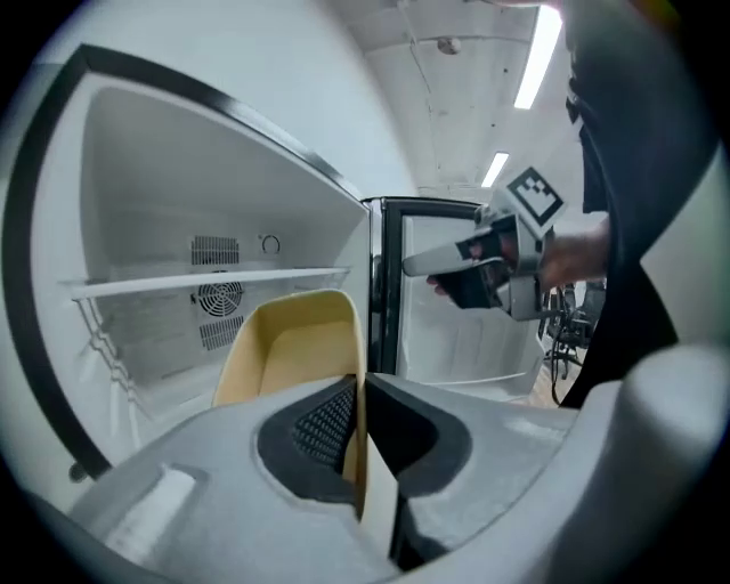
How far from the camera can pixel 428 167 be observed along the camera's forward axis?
112.69 inches

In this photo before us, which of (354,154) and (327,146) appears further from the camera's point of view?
(354,154)

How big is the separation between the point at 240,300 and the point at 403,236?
337 mm

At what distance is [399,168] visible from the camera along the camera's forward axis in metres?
1.822

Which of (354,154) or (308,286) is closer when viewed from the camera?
(308,286)

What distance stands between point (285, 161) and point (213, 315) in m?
0.279

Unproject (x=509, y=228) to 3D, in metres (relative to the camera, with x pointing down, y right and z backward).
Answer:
(-0.061, 0.144, -0.136)

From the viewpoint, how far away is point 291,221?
344mm

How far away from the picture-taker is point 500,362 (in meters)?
0.318

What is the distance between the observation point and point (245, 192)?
7.24 inches

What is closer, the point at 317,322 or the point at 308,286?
the point at 317,322

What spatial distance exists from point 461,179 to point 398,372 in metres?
4.633

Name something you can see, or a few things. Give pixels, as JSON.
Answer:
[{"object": "wire shelf", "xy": [218, 280]}, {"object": "container", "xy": [291, 355]}]

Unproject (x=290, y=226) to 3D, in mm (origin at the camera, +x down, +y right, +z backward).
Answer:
(-147, -169, -365)

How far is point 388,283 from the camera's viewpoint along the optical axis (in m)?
0.316

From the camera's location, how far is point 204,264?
228mm

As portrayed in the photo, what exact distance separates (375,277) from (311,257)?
0.504ft

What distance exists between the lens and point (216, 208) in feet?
0.687
